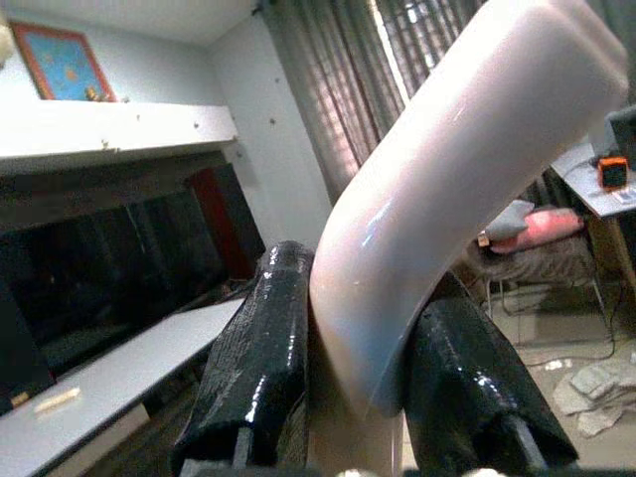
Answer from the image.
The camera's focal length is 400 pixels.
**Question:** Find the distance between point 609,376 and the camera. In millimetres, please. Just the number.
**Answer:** 1171

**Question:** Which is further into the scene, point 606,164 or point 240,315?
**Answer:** point 606,164

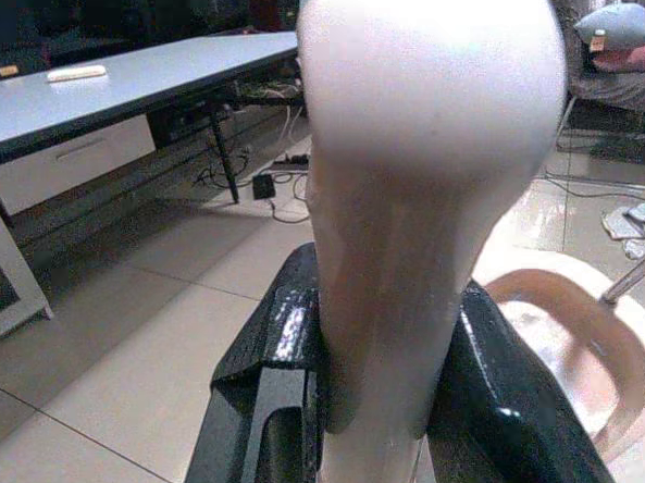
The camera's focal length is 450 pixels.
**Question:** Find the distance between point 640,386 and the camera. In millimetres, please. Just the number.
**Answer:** 490

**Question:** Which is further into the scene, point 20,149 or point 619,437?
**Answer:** point 20,149

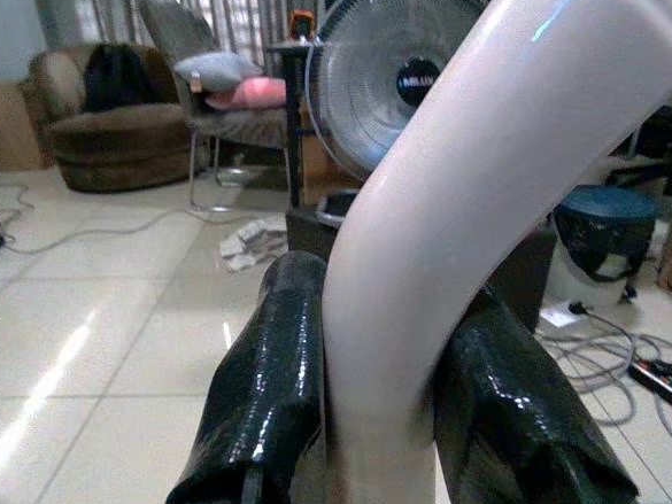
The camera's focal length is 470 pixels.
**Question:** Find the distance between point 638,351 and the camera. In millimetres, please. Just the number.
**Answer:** 1073

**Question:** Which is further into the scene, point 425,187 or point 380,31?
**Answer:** point 380,31

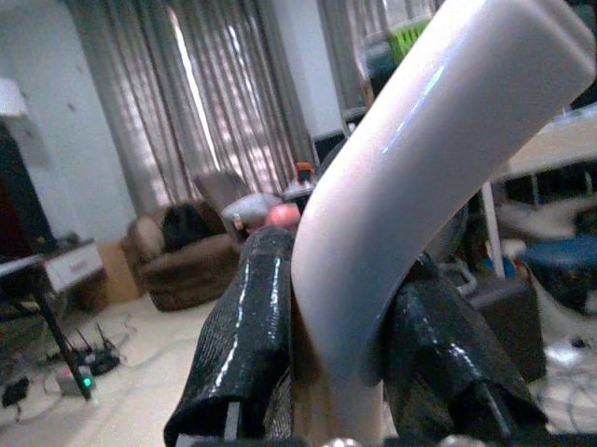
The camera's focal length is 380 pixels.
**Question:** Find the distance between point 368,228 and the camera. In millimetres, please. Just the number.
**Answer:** 63

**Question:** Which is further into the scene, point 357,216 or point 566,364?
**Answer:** point 566,364

